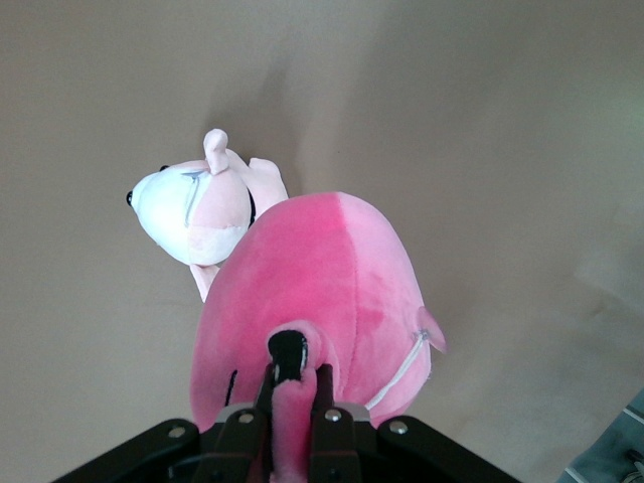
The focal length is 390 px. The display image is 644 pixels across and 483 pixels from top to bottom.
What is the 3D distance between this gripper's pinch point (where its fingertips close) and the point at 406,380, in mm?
53

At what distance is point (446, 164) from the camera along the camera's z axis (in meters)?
0.511

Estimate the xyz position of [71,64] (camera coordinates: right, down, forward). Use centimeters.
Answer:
(-29.7, -20.9, 45.3)

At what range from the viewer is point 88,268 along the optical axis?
21.25 inches

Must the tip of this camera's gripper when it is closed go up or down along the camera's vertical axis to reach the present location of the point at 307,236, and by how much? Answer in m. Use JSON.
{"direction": "up", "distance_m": 0.063}

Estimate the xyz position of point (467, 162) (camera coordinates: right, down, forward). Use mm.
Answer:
(188, -106, 511)

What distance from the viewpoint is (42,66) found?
1.485 feet

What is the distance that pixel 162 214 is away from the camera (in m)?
0.349

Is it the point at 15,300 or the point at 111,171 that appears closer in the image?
the point at 111,171

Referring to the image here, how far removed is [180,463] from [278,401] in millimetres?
32

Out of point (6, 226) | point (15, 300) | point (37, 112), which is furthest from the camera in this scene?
point (15, 300)

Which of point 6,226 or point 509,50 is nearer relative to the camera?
point 509,50

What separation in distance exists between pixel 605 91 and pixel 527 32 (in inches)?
5.07

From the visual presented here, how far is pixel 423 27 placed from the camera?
17.90 inches

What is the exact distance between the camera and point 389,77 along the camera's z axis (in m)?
0.472

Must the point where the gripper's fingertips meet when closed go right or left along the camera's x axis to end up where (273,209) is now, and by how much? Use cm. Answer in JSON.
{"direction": "left", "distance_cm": 2.0}

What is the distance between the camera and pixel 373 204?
0.527 m

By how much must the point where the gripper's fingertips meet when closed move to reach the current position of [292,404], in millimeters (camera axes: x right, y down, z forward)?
(1, -10, -44)

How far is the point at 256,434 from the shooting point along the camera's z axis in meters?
0.109

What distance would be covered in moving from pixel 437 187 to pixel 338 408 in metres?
0.444

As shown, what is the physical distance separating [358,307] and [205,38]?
0.413 metres

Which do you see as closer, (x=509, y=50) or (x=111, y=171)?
(x=509, y=50)

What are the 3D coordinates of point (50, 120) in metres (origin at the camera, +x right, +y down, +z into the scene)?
(-0.335, -0.151, 0.473)

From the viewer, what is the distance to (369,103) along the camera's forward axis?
48.1 cm

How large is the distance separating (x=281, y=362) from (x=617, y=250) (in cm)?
61.7

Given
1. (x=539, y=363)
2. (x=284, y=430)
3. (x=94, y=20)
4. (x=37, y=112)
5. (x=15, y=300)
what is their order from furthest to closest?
(x=539, y=363)
(x=15, y=300)
(x=37, y=112)
(x=94, y=20)
(x=284, y=430)
